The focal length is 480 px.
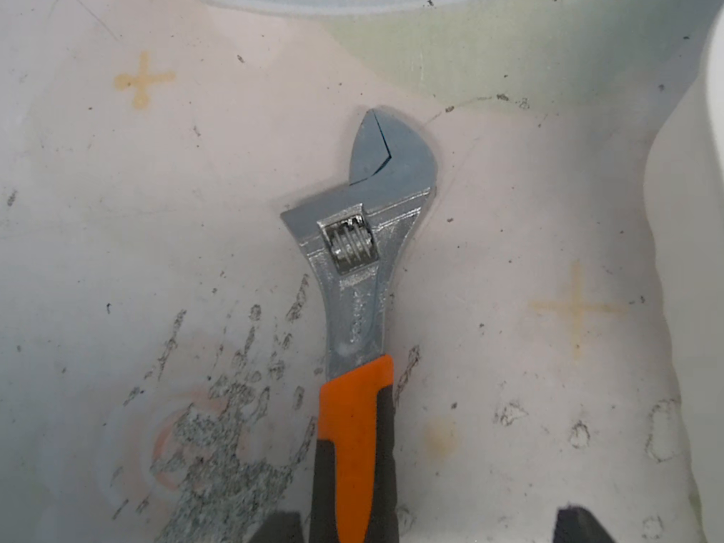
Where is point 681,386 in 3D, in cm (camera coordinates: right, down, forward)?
(10.4, 3.5, 14.5)

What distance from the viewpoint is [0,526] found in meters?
0.18

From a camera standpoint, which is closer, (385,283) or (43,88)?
(385,283)

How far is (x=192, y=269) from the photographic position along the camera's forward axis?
0.601ft

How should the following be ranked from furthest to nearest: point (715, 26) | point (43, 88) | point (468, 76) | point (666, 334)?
1. point (43, 88)
2. point (468, 76)
3. point (666, 334)
4. point (715, 26)

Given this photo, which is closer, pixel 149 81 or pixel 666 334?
pixel 666 334

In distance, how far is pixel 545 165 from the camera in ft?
0.56

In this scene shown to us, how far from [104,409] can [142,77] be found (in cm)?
11.8

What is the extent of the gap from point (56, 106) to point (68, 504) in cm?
13.6

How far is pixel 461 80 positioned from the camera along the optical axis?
0.18 m

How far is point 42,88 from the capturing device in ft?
0.68

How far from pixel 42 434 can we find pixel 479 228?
0.529ft

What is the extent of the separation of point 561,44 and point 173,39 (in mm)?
157

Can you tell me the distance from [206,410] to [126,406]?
27 mm

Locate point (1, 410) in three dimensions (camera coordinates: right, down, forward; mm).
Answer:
(-119, 43, 184)

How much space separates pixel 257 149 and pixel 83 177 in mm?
66

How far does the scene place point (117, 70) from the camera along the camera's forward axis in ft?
0.67

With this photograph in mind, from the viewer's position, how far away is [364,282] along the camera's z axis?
6.42 inches

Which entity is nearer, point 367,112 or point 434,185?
point 434,185

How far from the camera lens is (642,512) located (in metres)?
0.15

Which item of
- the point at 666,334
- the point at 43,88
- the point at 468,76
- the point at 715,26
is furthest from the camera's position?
the point at 43,88

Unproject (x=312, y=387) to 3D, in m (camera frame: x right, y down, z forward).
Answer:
(-0.015, 0.036, 0.169)

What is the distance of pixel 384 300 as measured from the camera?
0.16m
